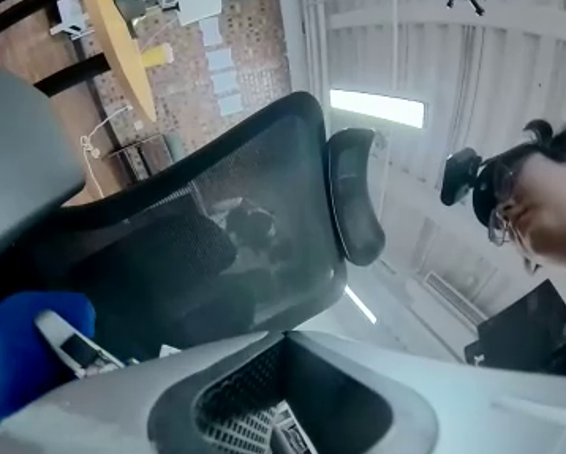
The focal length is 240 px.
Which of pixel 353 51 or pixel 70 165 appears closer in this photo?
pixel 70 165

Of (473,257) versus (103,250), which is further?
(473,257)

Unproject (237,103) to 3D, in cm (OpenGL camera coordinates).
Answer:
(-46.6, 128.1, -225.9)

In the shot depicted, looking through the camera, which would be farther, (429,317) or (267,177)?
(429,317)

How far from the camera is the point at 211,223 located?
0.36 meters

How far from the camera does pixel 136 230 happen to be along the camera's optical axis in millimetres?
289

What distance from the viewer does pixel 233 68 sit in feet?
6.76

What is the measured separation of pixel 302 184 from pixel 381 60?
2078mm

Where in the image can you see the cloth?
(10, 353)

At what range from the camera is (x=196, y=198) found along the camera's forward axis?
1.088ft

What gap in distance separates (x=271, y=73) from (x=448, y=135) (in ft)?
5.99

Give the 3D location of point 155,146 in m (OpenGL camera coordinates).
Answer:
(-1.195, 0.745, -1.991)

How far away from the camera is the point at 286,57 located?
2.20m

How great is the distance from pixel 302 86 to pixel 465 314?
2885mm

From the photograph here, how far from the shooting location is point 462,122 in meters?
1.51

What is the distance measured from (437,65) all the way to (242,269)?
210.0 centimetres

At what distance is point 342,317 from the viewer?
3.81 metres

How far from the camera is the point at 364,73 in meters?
1.98
